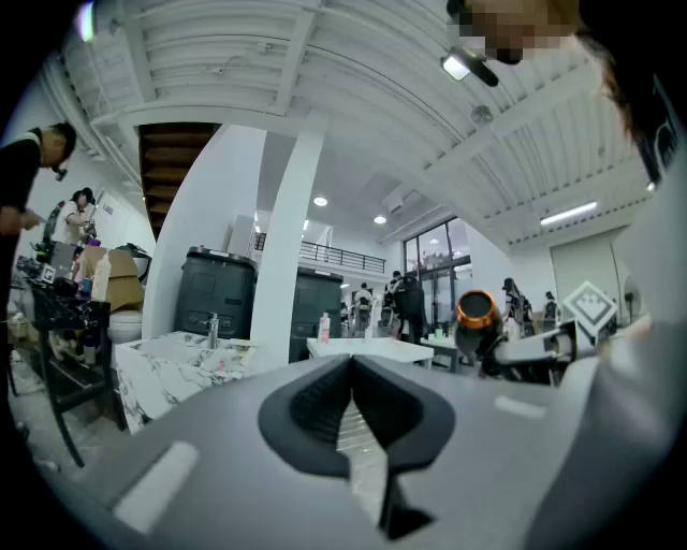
The surface at (x=272, y=168) is at a depth of 4.08m.
Measured from the camera, the surface at (x=432, y=177) is 1.92m away.
The nearer to the camera, of the surface at (x=419, y=147) and the surface at (x=398, y=233), is the surface at (x=419, y=147).
A string stretched from the surface at (x=435, y=173) to the surface at (x=419, y=147) would measure 0.44m.
The surface at (x=214, y=301) is at a depth of 0.92m.
Looking through the camera, the surface at (x=438, y=331) is about 1.43m away.
